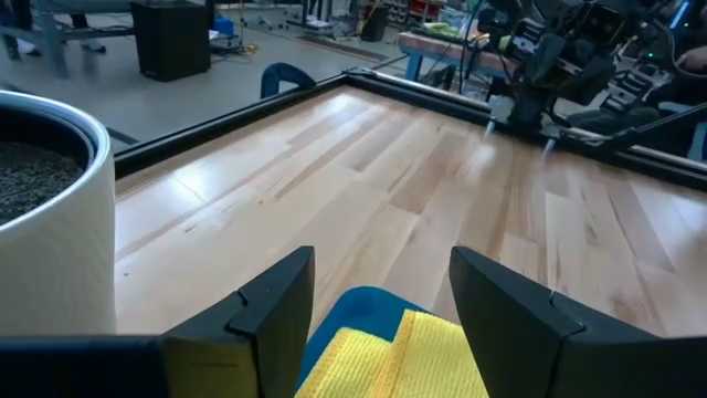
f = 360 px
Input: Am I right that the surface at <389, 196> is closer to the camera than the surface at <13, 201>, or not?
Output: No
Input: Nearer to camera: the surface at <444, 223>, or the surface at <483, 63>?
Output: It looks like the surface at <444, 223> is nearer.
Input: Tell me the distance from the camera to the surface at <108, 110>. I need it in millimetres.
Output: It's roughly 2508 millimetres from the lens.
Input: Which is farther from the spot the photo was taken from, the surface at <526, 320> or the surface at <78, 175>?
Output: That's the surface at <78, 175>.
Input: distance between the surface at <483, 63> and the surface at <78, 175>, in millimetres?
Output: Roughly 1805 millimetres.
